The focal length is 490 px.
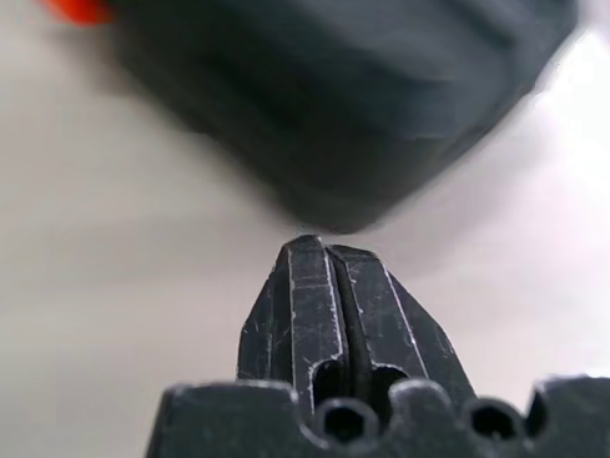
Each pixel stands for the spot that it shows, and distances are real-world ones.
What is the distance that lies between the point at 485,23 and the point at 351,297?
0.415 ft

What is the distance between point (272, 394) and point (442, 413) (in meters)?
0.020

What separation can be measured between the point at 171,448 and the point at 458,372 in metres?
0.037

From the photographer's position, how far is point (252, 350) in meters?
0.070

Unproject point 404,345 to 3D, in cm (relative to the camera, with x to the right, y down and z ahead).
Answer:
(1.4, 1.6, 6.7)

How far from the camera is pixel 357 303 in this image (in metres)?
0.074

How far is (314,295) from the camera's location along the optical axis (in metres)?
0.076

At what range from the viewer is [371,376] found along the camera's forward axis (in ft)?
0.211

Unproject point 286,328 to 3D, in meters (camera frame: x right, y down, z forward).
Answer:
(-0.003, 0.014, 0.070)

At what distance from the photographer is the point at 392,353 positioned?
2.58 inches

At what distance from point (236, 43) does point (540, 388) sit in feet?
0.368

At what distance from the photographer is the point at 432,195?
18.1 centimetres

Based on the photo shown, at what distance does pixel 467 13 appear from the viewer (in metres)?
0.163

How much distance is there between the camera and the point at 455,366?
0.066m
